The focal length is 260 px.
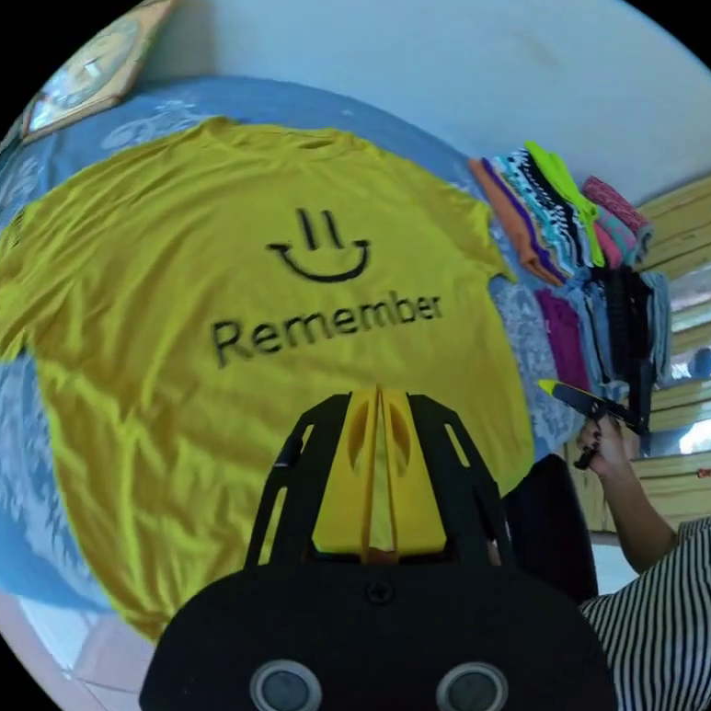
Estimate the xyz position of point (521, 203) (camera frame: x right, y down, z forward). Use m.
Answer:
(0.625, -0.626, 0.801)

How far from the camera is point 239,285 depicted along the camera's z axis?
0.37m

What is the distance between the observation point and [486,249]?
28.56 inches

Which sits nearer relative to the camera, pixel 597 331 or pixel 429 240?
pixel 429 240

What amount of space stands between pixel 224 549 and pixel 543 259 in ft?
4.04

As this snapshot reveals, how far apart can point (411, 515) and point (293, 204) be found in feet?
1.78

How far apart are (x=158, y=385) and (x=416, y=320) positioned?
1.444 ft

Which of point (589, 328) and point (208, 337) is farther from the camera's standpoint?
point (589, 328)

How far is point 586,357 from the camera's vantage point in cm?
95.3

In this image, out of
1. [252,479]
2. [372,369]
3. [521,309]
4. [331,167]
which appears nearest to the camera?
[252,479]

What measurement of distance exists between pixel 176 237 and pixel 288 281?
0.20 m

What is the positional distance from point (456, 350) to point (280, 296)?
0.36 m

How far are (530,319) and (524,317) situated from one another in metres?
0.04

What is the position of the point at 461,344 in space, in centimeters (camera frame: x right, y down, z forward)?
(22.8, -2.9, 53.1)

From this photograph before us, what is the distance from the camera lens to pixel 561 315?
0.89m

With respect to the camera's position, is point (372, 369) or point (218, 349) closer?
point (218, 349)

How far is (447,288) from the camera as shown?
57.4 cm

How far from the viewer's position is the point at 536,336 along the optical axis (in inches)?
28.78

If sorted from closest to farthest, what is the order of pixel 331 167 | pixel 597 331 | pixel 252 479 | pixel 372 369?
1. pixel 252 479
2. pixel 372 369
3. pixel 331 167
4. pixel 597 331

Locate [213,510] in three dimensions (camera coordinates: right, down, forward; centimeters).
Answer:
(-17.8, 17.9, 25.0)

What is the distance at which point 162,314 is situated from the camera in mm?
305

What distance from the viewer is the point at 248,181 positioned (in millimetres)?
430

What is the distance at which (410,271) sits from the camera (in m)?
0.54
